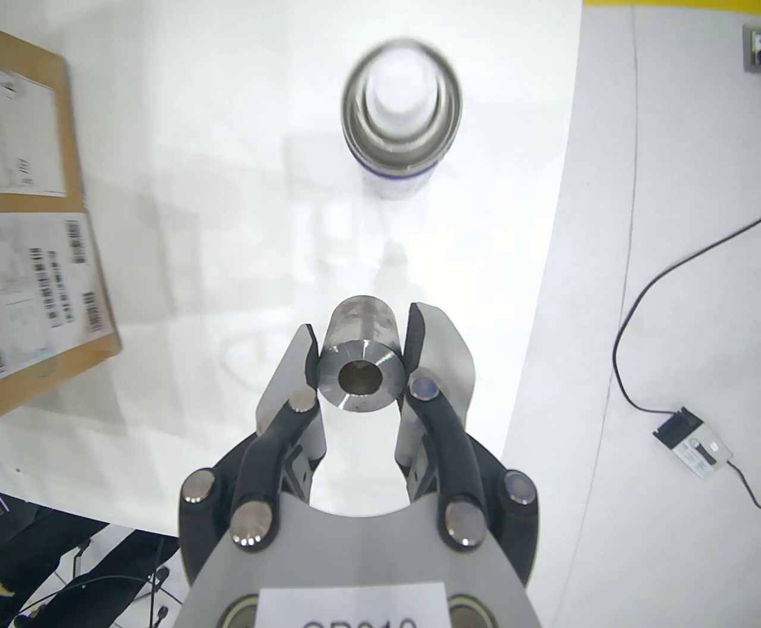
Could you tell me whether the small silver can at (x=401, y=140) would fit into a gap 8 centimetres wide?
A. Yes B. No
A.
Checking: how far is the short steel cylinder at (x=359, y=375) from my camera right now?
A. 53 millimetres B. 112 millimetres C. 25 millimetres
B.
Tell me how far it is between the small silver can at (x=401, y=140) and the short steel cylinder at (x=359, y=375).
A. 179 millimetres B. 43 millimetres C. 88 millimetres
C.
